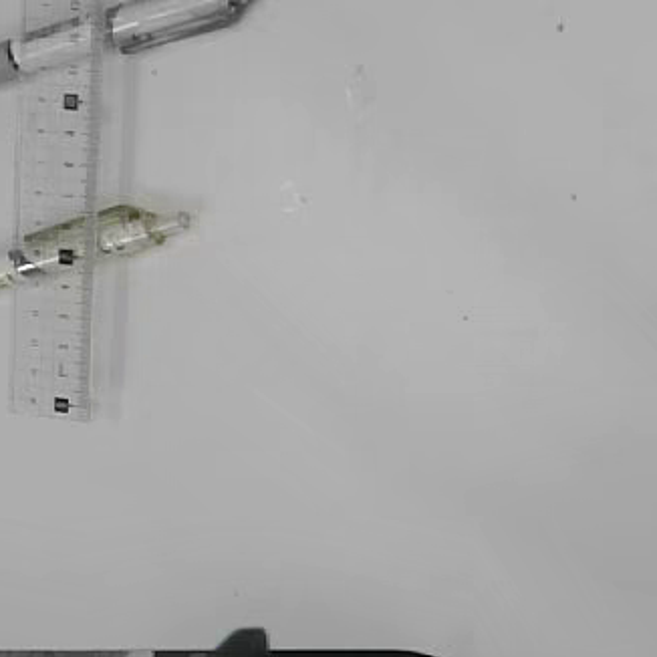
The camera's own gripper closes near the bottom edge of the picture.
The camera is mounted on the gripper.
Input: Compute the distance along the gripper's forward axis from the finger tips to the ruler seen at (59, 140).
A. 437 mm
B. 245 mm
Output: B.
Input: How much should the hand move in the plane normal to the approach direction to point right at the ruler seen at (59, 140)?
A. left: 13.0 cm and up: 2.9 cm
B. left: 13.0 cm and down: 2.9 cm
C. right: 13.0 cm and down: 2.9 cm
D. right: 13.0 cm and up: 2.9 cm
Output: A.
